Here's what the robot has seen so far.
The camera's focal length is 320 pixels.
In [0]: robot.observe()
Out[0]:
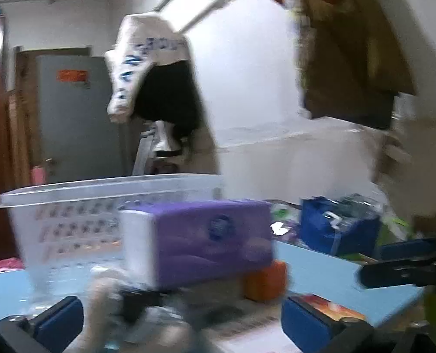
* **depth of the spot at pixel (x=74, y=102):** 8.4 ft
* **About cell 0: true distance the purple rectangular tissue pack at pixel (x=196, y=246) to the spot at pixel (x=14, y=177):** 8.5 ft
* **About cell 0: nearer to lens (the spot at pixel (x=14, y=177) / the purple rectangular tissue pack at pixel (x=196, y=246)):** the purple rectangular tissue pack at pixel (x=196, y=246)
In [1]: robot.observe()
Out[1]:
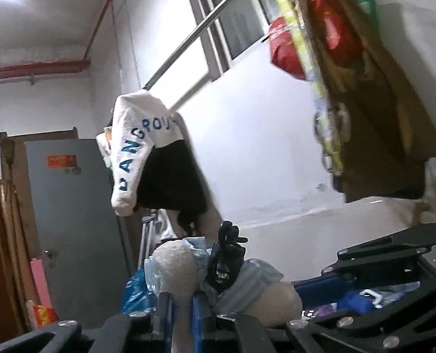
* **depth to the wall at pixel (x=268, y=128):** 3.9 ft
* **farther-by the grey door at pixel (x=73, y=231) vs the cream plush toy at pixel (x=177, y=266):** 7.5 ft
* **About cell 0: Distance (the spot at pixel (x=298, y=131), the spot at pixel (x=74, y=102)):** 7.1 ft
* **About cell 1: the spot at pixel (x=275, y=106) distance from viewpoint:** 3.8 ft
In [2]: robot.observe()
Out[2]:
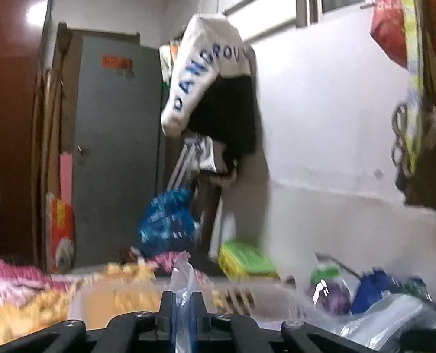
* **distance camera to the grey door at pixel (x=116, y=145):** 8.3 ft
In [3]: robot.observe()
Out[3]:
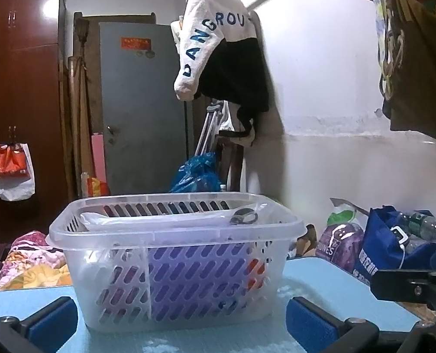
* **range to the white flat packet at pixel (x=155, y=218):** 1.2 ft
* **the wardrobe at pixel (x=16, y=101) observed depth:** 6.6 ft
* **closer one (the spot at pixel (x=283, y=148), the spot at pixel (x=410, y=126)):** the spot at pixel (x=410, y=126)
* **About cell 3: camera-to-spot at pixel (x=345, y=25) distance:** 3.3 ft
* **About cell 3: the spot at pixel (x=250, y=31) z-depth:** 5.0 ft
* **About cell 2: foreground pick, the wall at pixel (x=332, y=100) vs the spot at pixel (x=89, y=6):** the wall at pixel (x=332, y=100)
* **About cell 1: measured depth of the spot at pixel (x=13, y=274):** 6.7 ft
